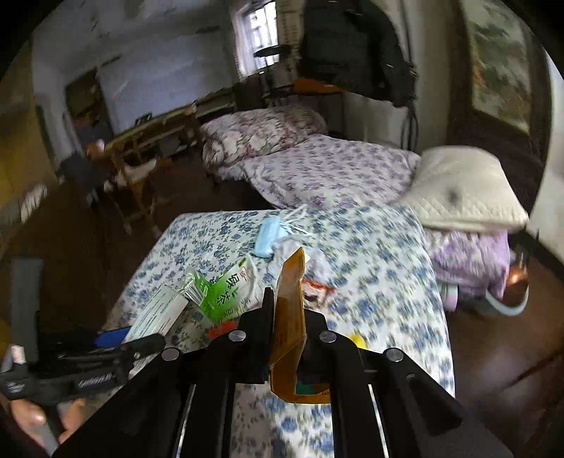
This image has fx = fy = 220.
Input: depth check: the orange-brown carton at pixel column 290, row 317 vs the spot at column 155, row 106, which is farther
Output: The spot at column 155, row 106.
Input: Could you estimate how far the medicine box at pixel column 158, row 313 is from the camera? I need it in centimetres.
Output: 17.7 centimetres.
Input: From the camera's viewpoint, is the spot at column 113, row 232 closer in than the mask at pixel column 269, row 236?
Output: No.
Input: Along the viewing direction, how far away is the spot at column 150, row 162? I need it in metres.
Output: 1.321 metres.
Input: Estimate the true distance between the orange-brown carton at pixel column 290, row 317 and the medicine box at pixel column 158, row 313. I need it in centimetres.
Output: 15.7 centimetres.
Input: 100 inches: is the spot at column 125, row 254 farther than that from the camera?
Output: No.
